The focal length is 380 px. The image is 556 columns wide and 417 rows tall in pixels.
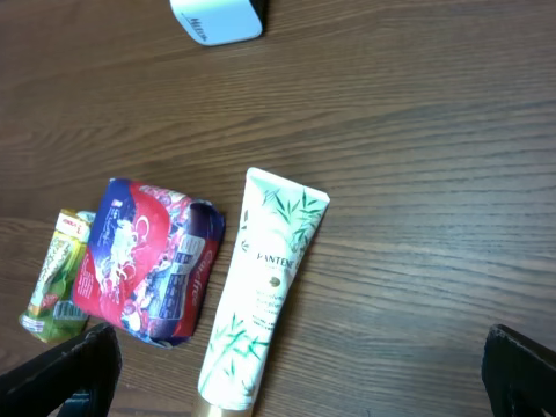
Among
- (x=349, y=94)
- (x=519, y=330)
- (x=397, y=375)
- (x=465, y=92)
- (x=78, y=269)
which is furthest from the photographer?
(x=78, y=269)

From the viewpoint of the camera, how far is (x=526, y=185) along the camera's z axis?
0.27 metres

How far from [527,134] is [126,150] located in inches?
16.31

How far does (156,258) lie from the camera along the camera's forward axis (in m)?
0.33

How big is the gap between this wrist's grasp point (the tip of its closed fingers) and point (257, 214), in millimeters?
208

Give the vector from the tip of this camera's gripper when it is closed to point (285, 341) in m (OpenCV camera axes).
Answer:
(0.002, 0.080, 0.229)

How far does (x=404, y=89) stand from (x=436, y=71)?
30 mm

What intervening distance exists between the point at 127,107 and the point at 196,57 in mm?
108

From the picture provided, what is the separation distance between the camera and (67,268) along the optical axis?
1.285 feet

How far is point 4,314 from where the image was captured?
49.1cm

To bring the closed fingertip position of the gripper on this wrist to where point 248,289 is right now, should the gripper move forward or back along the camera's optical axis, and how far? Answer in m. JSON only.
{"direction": "forward", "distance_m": 0.193}

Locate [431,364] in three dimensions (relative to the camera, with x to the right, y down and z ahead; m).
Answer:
(0.114, 0.115, 0.271)

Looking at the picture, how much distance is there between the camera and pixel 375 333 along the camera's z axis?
293mm

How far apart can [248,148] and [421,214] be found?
181 mm

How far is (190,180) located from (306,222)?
0.15m

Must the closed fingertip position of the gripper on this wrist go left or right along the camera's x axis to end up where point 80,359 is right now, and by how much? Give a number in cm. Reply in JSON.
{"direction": "left", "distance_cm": 4.7}

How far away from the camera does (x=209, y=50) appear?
1.432ft

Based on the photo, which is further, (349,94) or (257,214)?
(349,94)

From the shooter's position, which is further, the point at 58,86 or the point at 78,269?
the point at 58,86

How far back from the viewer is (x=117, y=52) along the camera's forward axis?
507 mm

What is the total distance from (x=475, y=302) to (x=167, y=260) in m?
0.25

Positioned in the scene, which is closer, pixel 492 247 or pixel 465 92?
pixel 492 247

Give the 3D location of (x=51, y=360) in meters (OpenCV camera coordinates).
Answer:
(-0.044, 0.030, 0.075)

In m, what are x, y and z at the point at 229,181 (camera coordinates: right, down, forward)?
(-0.048, -0.027, 0.384)

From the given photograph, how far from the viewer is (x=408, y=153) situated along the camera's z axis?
311 mm

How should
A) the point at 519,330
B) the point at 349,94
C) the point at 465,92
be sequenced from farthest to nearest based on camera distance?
the point at 349,94 → the point at 465,92 → the point at 519,330

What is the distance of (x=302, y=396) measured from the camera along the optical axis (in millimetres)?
307
